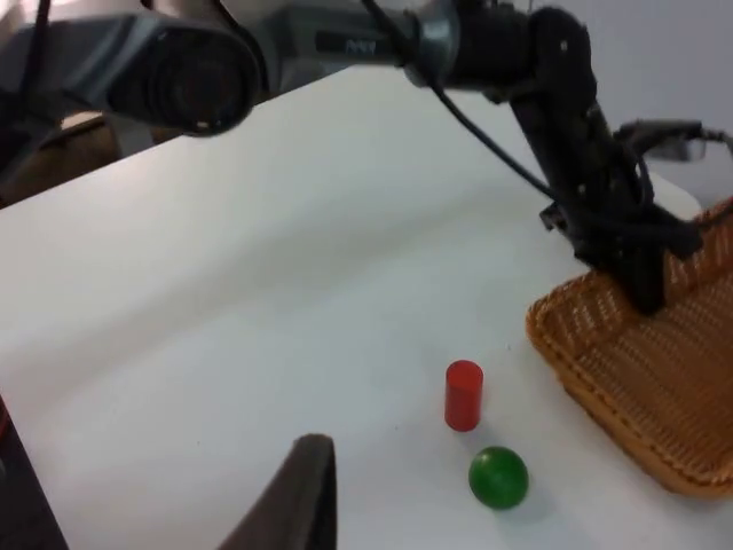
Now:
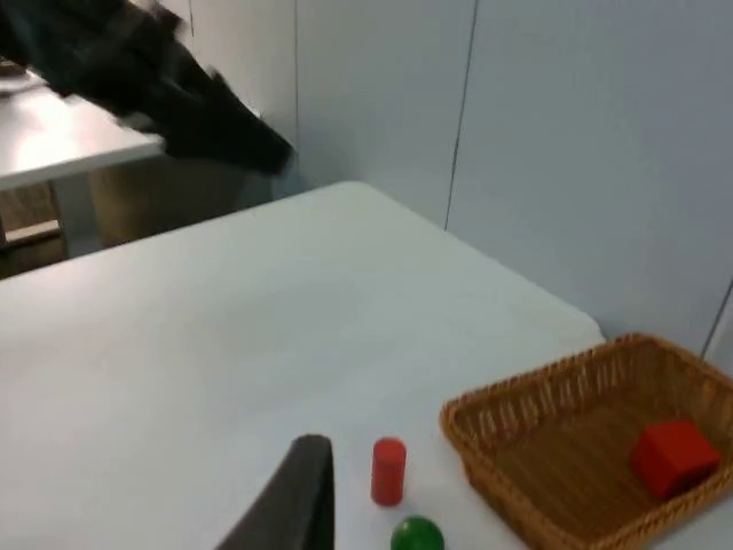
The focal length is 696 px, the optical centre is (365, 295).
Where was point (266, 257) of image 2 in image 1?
[324, 139]
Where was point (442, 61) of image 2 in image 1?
out of view
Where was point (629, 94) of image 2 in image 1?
out of view
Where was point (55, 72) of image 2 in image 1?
moved
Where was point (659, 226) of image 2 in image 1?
out of view
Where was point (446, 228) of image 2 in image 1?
hidden
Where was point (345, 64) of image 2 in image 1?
out of view
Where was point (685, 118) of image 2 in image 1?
out of view
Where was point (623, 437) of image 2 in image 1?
out of view
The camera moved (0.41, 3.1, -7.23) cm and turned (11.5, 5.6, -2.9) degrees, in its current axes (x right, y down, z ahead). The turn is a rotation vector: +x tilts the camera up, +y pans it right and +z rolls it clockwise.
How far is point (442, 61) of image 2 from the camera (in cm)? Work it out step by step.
Match in image 1: out of view, so can't triangulate
Depth ≈ 95.1 cm
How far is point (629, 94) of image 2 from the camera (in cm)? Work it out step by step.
Match in image 1: out of view, so can't triangulate
Depth ≈ 74.6 cm
